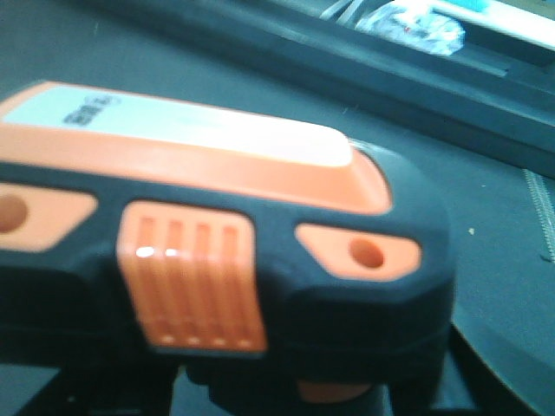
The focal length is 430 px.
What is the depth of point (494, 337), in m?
0.080
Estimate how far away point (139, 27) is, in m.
0.728
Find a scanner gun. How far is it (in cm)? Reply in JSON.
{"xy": [218, 243], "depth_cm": 6.0}
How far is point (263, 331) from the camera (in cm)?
6.4
